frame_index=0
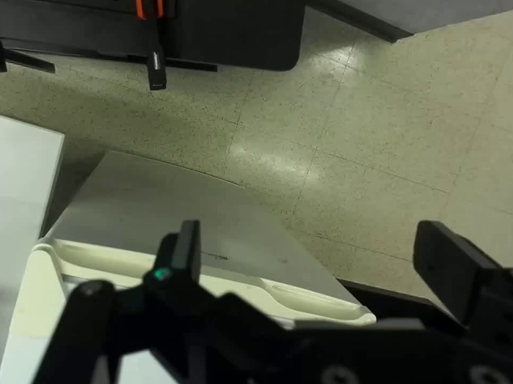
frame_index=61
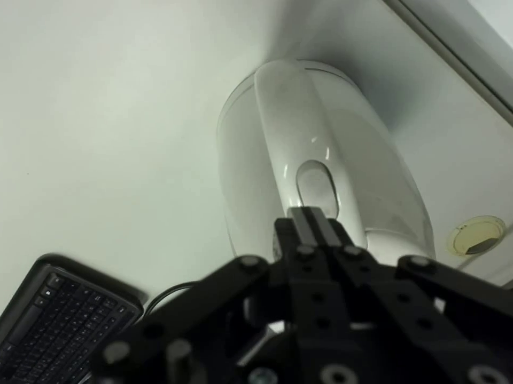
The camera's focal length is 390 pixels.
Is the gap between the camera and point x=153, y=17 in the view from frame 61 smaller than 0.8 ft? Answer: No
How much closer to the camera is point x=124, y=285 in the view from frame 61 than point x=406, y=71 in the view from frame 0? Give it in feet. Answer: 3.2
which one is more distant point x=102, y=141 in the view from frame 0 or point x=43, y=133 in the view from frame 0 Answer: point x=102, y=141 in the view from frame 0
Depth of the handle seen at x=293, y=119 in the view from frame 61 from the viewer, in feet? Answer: 0.7
